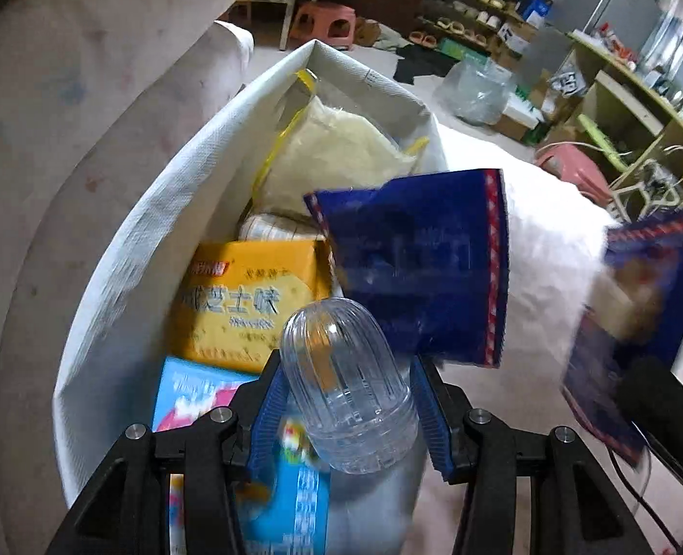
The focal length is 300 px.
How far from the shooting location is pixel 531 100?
1058 millimetres

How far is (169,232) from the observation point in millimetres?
109

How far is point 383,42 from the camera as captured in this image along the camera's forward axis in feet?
4.43

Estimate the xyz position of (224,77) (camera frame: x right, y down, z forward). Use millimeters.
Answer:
(-111, -188, 221)

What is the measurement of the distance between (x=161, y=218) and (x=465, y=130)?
123.8 cm

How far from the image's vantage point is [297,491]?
4.04 inches

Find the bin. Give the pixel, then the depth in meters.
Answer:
(117,261), 0.084 meters

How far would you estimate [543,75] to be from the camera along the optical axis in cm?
95.9

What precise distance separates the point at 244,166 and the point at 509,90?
1308 mm

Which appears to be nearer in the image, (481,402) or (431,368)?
(431,368)

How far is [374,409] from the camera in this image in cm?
11.3

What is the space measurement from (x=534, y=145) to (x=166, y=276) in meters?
1.54

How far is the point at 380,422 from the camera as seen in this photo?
0.373 feet

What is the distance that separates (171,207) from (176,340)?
66 mm

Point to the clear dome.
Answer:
(345, 383)

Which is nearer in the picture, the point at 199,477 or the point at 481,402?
the point at 199,477

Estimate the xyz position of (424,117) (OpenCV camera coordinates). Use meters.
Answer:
(0.062, -0.123, 0.200)

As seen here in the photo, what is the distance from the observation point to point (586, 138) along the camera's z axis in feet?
2.71
